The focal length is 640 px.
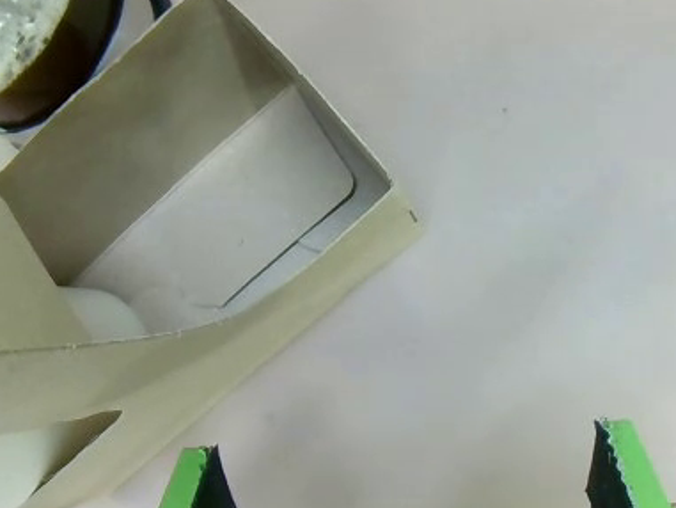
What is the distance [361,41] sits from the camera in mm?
260

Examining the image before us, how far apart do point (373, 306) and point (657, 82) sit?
14.7 cm

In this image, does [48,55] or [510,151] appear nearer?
[48,55]

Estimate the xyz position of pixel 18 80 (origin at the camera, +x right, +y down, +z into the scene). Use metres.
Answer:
(-0.109, -0.059, 0.196)

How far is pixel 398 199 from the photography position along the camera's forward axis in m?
0.190

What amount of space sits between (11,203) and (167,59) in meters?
0.072

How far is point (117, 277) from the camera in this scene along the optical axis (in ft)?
0.890

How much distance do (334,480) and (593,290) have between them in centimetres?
12.4

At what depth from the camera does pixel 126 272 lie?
0.889 ft

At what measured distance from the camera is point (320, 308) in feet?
0.770

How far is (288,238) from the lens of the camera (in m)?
0.257

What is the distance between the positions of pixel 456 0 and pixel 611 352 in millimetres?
156

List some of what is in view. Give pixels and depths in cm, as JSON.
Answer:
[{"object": "brown cardboard carrier", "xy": [94, 292], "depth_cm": 25.4}]

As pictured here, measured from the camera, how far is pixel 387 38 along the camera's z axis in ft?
0.847

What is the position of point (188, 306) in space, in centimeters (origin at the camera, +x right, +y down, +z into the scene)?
(-6.2, 2.1, 26.3)

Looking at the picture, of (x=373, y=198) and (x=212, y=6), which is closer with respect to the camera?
(x=212, y=6)

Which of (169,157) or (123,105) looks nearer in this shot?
(123,105)

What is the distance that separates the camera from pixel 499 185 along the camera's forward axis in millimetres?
241
